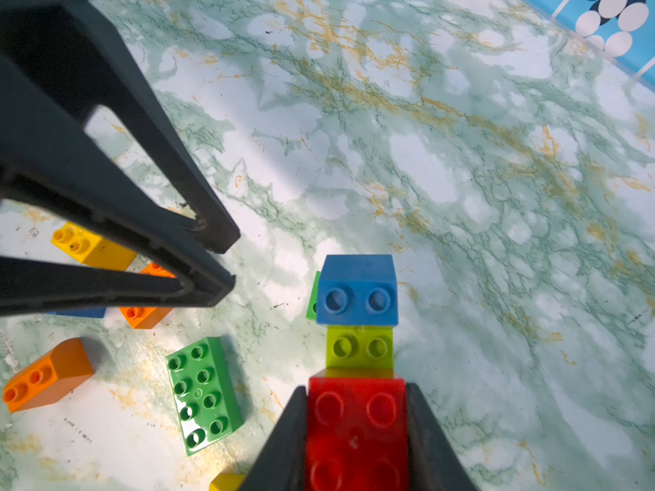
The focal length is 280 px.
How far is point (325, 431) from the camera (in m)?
0.084
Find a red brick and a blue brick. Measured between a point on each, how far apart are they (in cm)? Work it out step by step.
Red brick: at (355, 431), depth: about 8.4 cm
Blue brick: at (356, 288), depth: about 10.5 cm
Difference in the image plane: about 3.7 cm
Depth difference = 10.5 - 8.4 = 2.1 cm
Straight-line distance = sqrt(difference in the image plane^2 + depth difference^2) = sqrt(3.7^2 + 2.1^2) = 4.3 cm
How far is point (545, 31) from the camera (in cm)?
32.1
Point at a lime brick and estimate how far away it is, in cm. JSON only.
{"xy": [359, 348], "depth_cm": 10.6}
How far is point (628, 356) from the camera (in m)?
0.218
